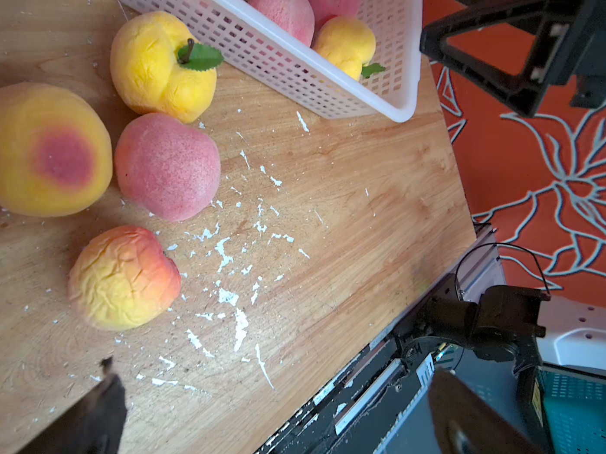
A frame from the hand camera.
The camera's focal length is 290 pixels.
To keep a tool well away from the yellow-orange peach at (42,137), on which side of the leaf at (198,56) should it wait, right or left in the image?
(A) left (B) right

(B)

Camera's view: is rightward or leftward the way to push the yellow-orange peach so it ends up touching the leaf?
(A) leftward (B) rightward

(B)

